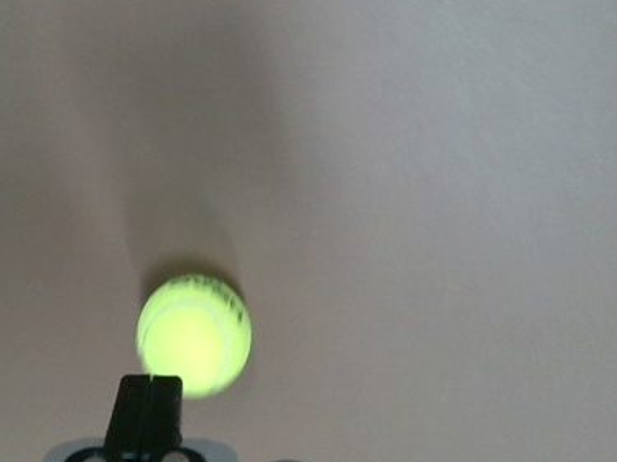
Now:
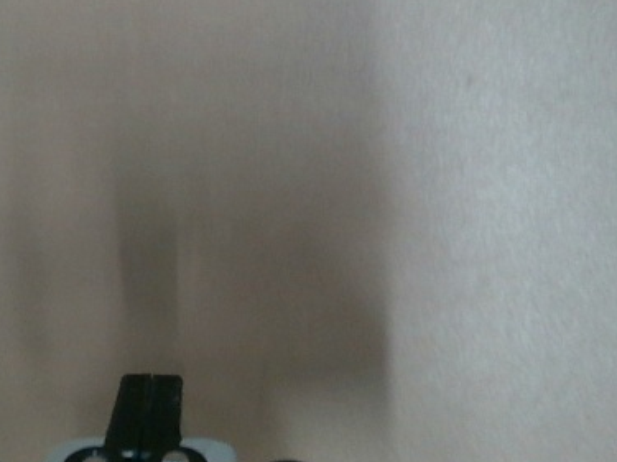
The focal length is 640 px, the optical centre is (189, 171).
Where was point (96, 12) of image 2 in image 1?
[105, 23]
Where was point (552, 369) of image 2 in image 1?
[316, 145]
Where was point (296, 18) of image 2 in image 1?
[192, 16]
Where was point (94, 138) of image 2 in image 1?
[115, 79]
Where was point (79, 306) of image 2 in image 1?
[121, 154]
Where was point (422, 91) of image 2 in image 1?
[247, 39]
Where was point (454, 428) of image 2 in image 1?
[283, 177]
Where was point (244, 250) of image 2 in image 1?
[187, 118]
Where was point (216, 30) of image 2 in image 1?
[159, 25]
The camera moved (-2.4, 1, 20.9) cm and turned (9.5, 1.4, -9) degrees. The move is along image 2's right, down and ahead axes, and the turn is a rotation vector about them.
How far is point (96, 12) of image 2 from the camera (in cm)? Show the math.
In image 1: (105, 23)
Lens distortion: small
Without the rotation = (105, 23) rotated by (-9.5, -1.4, 9) degrees = (107, 119)
Shift in y = 119 - 12 = 107 px
Pixels from centre = 119 - 171 = -52 px
Depth = (focal length * move down - pixels from centre * move ahead) / shift = (640 * 1 - (-52) * 20.9) / 107 = (640 - (-1086.8)) / 107 = 1726.8 / 107 = 16.1 cm
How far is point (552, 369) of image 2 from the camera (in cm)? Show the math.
In image 1: (316, 145)
Lens distortion: small
Without the rotation = (316, 145) rotated by (-9.5, -1.4, 9) degrees = (295, 270)
Shift in x = 295 - 552 = -257 px
Pixels from centre = 295 - 189 = 106 px
Depth = (focal length * move right - pixels from centre * move ahead) / shift = (640 * (-2.4) - 106 * 20.9) / (-257) = (-1536 - 2215.4) / (-257) = -3751.4 / (-257) = 14.6 cm
